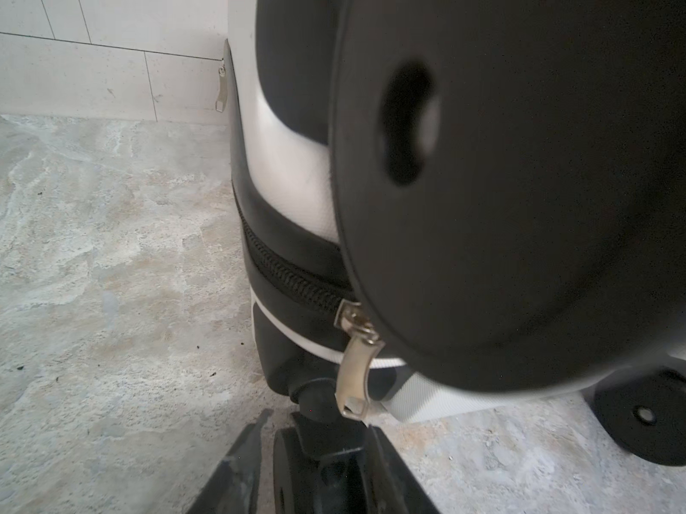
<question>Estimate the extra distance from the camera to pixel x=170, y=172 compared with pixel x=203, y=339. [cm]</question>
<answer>12.7 cm</answer>
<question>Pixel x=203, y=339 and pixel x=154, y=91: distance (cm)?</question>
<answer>39.8 cm</answer>
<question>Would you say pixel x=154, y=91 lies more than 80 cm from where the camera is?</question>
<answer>No</answer>
